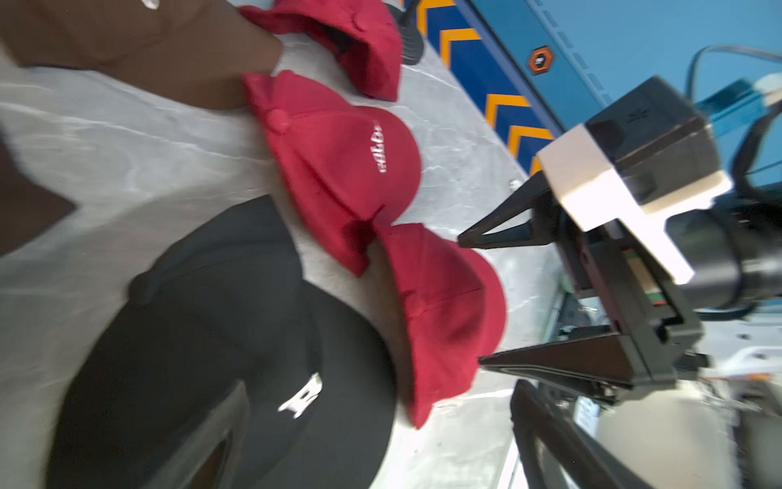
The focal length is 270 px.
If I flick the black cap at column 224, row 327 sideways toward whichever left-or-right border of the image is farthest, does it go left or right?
right
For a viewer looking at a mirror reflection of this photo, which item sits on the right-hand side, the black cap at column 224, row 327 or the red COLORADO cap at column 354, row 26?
the black cap
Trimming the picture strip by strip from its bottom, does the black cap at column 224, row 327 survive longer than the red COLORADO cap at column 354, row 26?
no
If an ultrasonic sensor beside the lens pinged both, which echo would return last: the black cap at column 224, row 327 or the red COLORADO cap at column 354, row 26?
the red COLORADO cap
